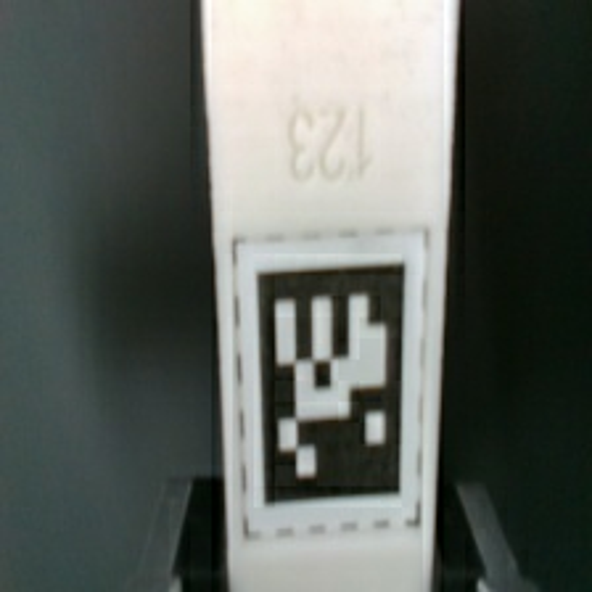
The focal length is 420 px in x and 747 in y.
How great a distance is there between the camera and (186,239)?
11.4 cm

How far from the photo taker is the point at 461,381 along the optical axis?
0.117 metres

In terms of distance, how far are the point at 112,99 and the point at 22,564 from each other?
0.090 metres

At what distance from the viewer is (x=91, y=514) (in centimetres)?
12.9

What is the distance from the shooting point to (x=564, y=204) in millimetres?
108

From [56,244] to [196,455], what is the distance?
5.1cm

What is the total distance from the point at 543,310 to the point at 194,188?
95mm

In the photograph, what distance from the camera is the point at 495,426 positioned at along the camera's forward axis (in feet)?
0.390

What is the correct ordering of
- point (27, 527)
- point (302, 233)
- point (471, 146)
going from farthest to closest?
point (27, 527) > point (471, 146) > point (302, 233)

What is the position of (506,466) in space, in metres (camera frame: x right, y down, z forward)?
(0.059, 0.028, 0.121)

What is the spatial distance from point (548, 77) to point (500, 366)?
43 millimetres

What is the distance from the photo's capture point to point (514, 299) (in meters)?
0.113

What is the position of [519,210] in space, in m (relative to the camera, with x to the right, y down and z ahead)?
(0.057, -0.012, 0.109)

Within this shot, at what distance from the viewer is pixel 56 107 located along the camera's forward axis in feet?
0.359

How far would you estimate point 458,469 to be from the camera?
4.78 inches

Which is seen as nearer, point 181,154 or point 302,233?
point 302,233

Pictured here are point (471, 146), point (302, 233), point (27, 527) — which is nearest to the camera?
point (302, 233)

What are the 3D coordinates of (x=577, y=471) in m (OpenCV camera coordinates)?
(0.080, 0.029, 0.121)

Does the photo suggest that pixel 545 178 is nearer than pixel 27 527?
Yes

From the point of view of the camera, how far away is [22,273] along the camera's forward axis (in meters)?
0.117

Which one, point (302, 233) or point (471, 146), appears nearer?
point (302, 233)

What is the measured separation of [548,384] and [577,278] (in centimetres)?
1.8

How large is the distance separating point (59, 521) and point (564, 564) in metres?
0.155
